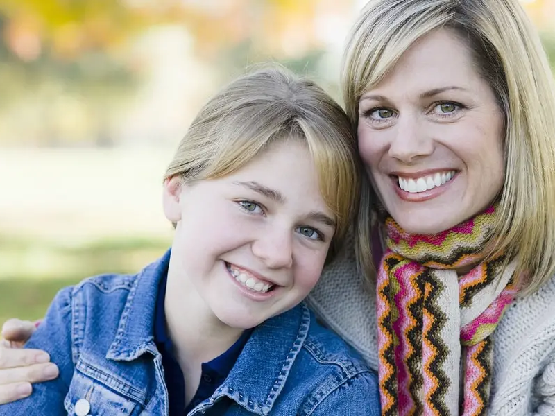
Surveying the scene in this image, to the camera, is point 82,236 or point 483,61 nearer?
point 483,61

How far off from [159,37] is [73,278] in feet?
16.4

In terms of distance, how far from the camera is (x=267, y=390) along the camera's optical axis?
82.0 inches

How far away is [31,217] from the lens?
345 inches

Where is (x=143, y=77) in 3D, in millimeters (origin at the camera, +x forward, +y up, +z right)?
(11691, 2140, -2196)

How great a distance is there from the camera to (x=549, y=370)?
6.55 ft

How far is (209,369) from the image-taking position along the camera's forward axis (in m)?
2.17

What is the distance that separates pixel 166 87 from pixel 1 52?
2900mm

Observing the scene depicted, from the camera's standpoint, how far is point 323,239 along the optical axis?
6.94 feet

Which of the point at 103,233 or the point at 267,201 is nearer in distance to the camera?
the point at 267,201

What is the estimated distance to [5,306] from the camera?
5.26 meters

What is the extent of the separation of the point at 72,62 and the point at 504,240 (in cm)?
991

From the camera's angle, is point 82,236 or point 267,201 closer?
point 267,201

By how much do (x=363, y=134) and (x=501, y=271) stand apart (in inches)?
23.1

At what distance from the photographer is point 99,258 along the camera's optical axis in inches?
260

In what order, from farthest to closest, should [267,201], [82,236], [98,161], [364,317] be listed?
[98,161] > [82,236] > [364,317] > [267,201]

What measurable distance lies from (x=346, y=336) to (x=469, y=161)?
2.30 feet

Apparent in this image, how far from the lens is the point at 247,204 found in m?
2.02

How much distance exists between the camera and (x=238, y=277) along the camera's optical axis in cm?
204

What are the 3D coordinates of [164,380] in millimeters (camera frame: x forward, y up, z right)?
(2118, -513, -336)

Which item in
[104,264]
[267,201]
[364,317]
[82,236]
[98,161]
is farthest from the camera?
[98,161]

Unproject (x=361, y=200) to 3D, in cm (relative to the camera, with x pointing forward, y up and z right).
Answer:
(236, 3, 28)

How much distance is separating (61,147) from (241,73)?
36.0ft
